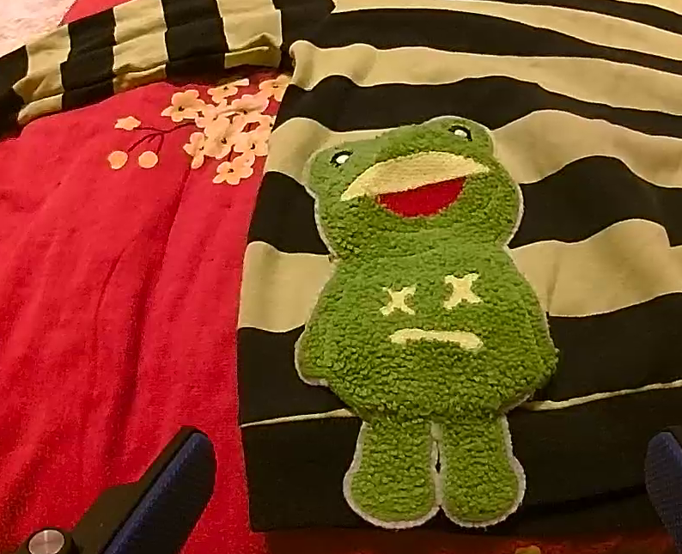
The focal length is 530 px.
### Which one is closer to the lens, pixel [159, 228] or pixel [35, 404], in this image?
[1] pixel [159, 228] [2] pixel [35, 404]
2

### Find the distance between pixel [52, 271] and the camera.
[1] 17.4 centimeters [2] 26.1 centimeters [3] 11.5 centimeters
2

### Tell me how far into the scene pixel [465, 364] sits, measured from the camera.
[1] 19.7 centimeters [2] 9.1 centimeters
1

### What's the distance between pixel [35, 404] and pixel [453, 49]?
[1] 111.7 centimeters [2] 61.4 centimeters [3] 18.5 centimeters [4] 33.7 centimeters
4

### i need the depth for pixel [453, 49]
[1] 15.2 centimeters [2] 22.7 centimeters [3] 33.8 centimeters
3

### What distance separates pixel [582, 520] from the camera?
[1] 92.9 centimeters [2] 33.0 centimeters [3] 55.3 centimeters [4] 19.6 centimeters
4

